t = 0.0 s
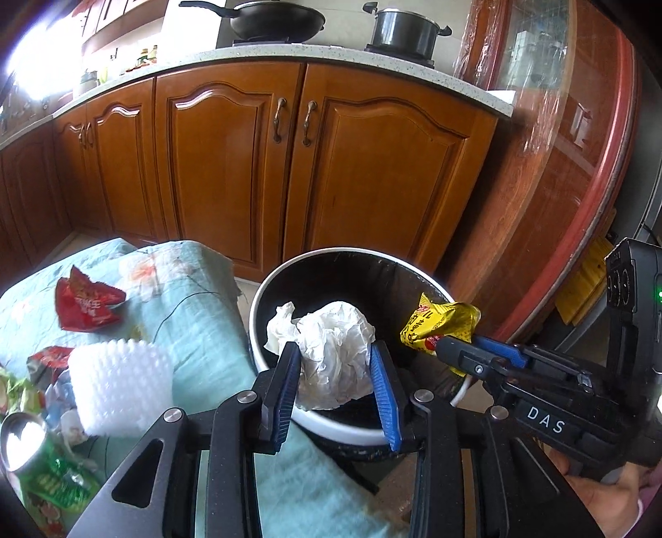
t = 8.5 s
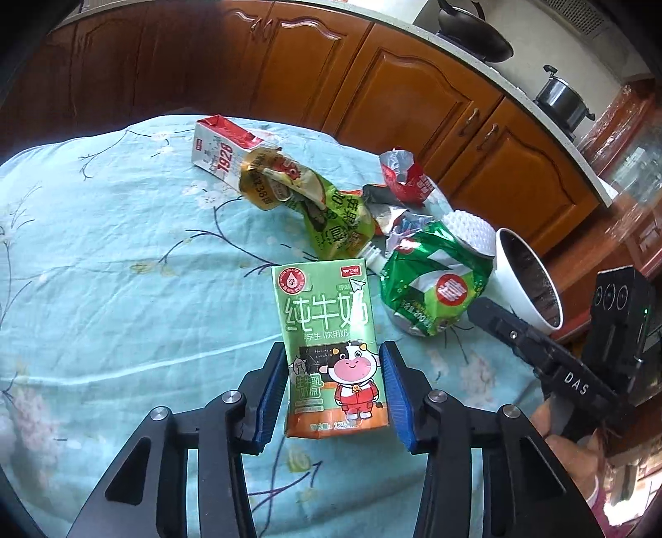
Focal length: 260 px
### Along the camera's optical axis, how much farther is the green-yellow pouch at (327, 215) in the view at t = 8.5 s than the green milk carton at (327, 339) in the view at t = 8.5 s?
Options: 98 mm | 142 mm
98 mm

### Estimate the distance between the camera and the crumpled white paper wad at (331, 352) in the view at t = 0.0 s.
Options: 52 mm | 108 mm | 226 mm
108 mm

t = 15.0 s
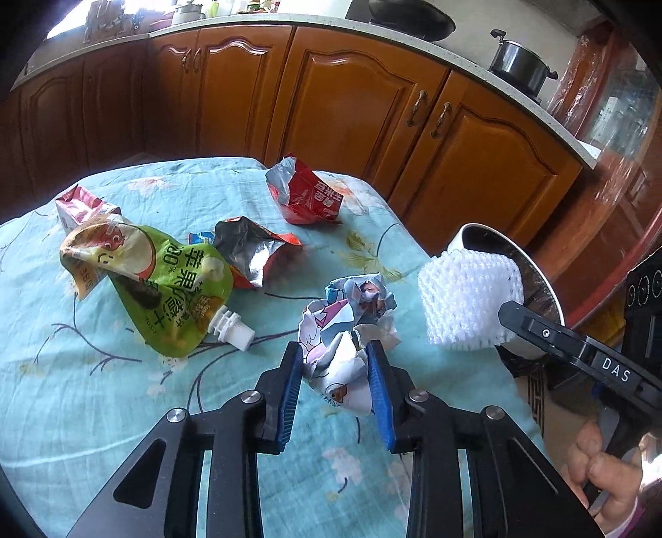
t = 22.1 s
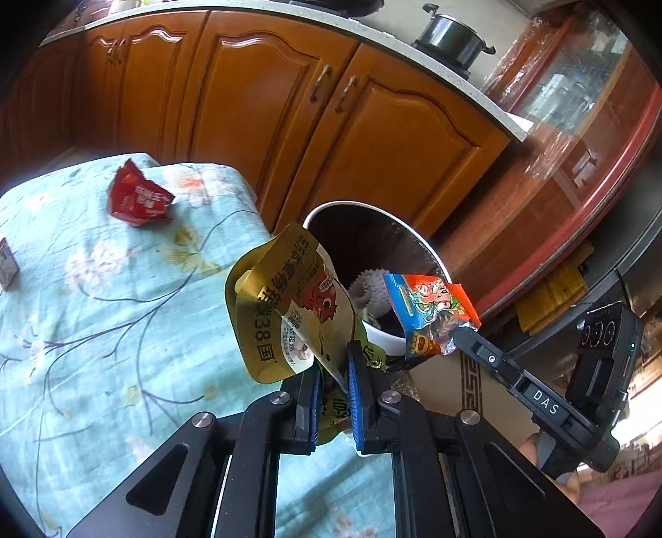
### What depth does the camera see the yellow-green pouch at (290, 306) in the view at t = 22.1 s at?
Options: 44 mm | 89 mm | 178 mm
89 mm

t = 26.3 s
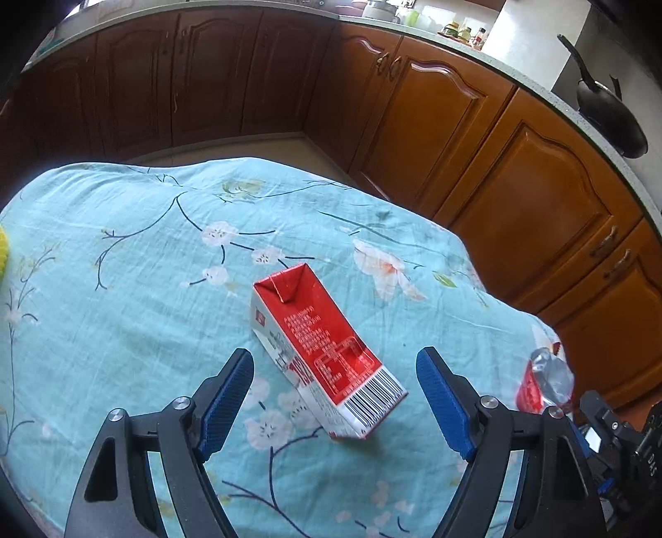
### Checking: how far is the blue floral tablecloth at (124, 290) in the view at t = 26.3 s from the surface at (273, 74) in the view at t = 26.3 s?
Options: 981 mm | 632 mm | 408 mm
981 mm

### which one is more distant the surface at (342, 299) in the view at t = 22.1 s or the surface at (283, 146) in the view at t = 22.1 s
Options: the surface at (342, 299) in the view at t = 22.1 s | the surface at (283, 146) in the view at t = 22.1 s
the surface at (283, 146) in the view at t = 22.1 s

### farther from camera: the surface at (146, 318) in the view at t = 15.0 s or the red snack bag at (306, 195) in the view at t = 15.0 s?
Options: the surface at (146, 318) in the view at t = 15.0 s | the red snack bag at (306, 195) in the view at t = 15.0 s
the red snack bag at (306, 195) in the view at t = 15.0 s

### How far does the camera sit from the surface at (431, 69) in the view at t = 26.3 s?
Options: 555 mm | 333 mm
555 mm

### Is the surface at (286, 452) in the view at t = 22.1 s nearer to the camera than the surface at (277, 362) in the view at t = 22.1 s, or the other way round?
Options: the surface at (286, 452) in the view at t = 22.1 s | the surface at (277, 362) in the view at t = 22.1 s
the surface at (286, 452) in the view at t = 22.1 s

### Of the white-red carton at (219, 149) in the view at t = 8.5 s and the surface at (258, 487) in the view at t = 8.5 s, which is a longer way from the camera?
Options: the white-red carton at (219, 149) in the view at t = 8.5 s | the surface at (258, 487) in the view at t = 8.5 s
the white-red carton at (219, 149) in the view at t = 8.5 s

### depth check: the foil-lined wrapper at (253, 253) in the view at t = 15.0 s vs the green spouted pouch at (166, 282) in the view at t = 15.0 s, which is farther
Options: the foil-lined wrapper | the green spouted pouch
the foil-lined wrapper

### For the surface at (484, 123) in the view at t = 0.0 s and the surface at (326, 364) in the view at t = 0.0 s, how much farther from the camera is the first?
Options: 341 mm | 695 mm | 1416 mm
341 mm

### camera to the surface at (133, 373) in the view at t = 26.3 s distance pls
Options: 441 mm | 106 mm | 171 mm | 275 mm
106 mm

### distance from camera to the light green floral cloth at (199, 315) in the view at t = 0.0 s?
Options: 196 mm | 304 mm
196 mm

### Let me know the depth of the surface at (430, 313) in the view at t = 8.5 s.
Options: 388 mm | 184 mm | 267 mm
184 mm

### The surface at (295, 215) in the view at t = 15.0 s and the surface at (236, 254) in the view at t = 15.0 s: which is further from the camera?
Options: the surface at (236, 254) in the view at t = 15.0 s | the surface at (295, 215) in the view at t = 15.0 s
the surface at (295, 215) in the view at t = 15.0 s

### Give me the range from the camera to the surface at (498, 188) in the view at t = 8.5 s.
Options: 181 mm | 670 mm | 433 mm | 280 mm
670 mm

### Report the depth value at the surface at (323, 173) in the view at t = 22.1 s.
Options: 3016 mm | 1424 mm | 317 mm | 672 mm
672 mm

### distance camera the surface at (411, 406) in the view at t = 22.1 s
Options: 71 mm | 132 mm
71 mm

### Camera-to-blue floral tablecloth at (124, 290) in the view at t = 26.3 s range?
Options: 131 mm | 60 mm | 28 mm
131 mm

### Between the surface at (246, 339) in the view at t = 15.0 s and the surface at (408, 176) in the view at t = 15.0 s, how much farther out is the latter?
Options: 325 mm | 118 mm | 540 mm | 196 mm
540 mm

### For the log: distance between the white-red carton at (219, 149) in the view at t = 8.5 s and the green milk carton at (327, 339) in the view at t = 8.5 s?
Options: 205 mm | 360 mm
205 mm

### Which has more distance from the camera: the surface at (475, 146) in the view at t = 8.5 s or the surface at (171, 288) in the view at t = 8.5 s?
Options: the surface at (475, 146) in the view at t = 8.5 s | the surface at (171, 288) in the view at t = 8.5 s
the surface at (475, 146) in the view at t = 8.5 s

